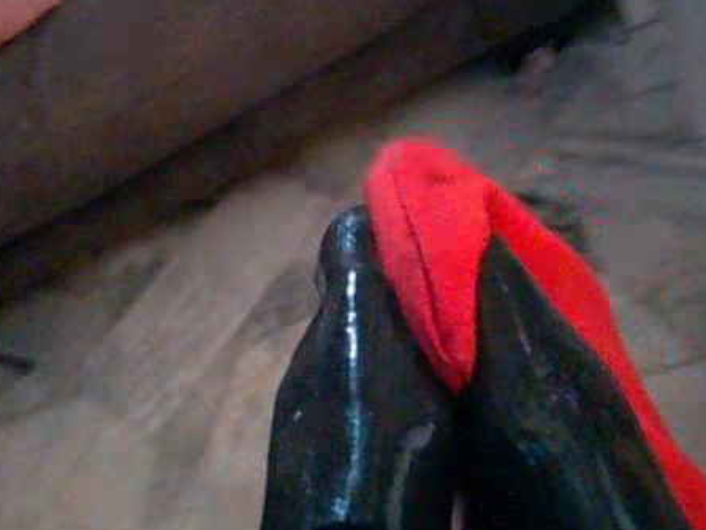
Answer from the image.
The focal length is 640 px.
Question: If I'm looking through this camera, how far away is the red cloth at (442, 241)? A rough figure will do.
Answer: 7cm, roughly.

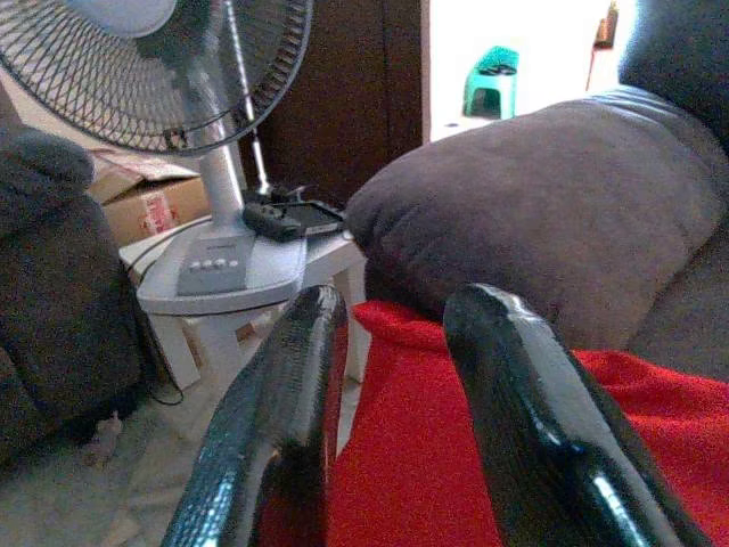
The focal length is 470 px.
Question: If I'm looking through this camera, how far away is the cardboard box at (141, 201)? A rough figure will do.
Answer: 88cm, roughly.

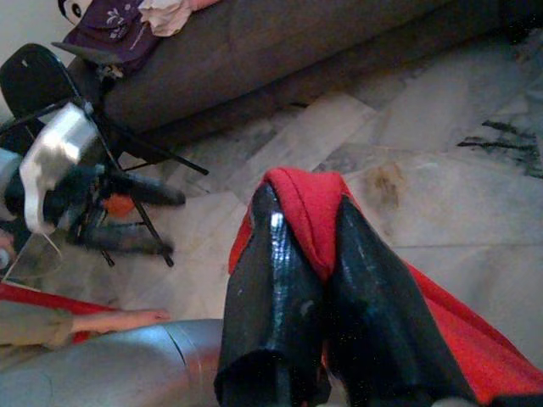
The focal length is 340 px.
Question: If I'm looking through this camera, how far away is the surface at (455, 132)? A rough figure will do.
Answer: 88cm, roughly.

